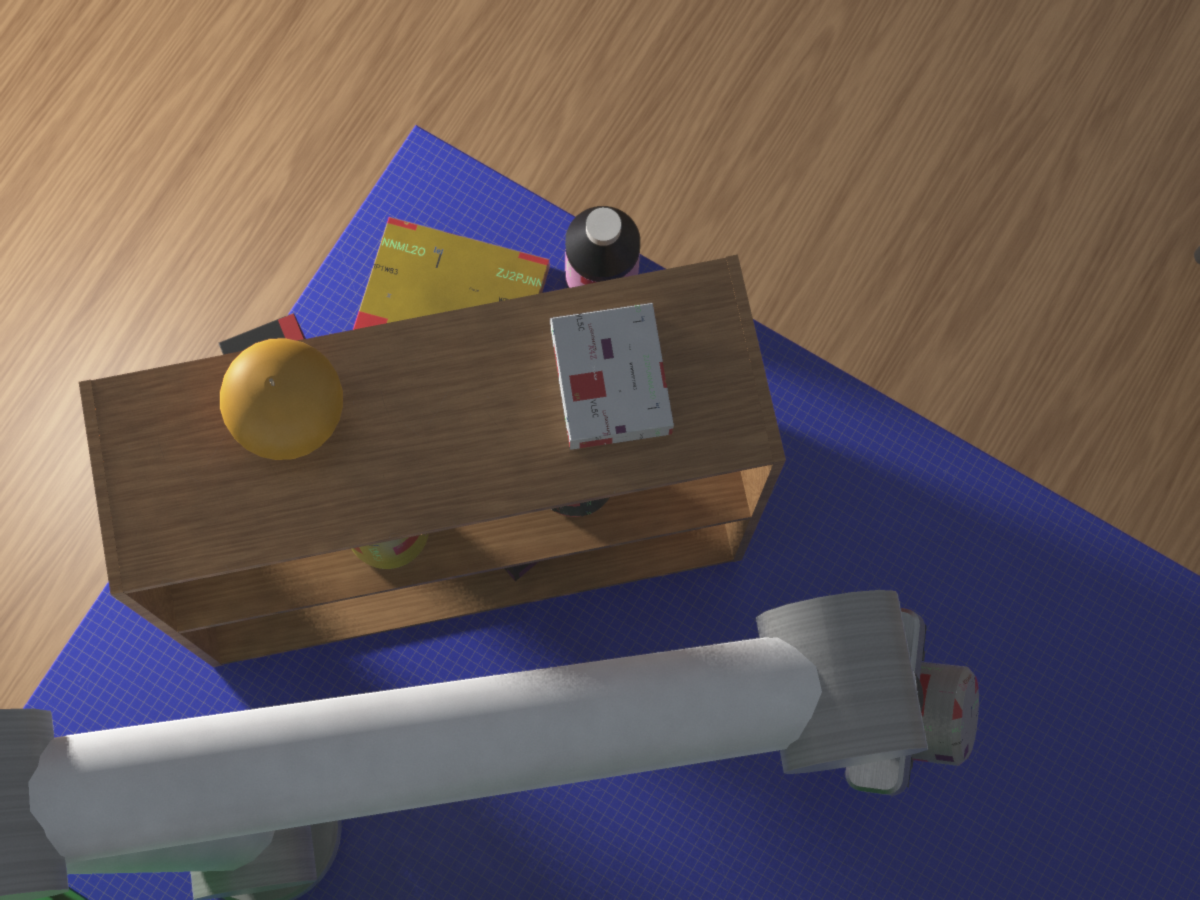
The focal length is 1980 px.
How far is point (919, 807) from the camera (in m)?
1.732
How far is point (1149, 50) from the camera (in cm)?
271.1
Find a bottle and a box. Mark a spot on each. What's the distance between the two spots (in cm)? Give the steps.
Bottle: pixel (601, 246), depth ≈ 171.6 cm
Box: pixel (611, 376), depth ≈ 138.5 cm
Offset in the image plane ≈ 12.5 cm
Depth offset = 171.6 - 138.5 = 33.1 cm
Total distance = √(offset in the image plane² + depth offset²) = √(12.5² + 33.1²) = 35.4 cm
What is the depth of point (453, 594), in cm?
176.3
